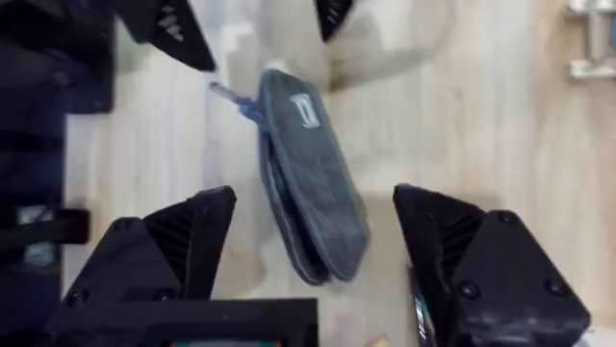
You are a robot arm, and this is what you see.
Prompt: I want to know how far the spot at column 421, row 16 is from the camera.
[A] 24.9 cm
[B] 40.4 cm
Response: B

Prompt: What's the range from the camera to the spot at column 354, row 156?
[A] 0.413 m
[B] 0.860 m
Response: A

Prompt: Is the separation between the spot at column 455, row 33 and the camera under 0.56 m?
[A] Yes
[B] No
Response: A

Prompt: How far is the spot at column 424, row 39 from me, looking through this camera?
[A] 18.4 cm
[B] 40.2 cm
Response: B

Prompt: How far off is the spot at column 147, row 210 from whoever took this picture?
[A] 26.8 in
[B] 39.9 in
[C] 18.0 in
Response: C

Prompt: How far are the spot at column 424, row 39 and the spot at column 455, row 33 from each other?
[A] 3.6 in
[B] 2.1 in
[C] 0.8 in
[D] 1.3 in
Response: D

